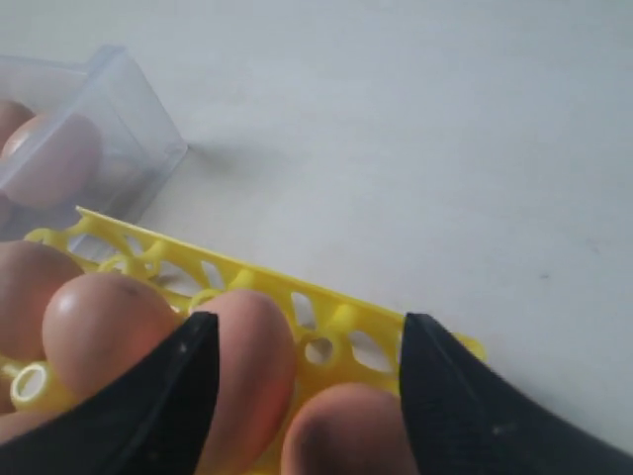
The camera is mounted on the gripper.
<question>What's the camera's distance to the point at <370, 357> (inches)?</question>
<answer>~8.0 in</answer>
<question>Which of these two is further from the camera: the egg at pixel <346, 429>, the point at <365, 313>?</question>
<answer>The point at <365, 313></answer>
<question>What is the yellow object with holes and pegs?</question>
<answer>An egg tray</answer>
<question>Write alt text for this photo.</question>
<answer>Black gripper fingers reach over brown eggs on a table, with a clear plastic container nearby.</answer>
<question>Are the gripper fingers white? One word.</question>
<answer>Black</answer>
